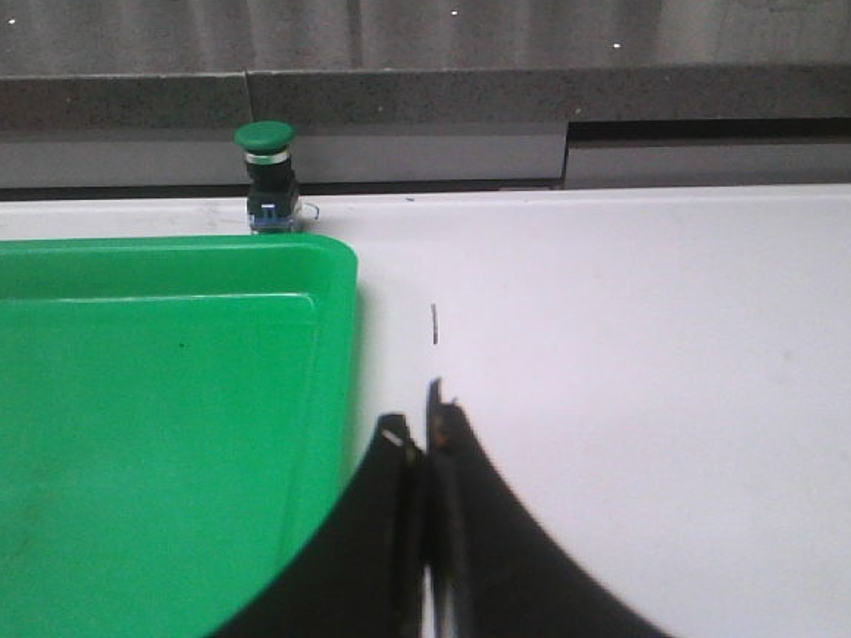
From the end effector fingertips to the green button it is 36.3 cm.
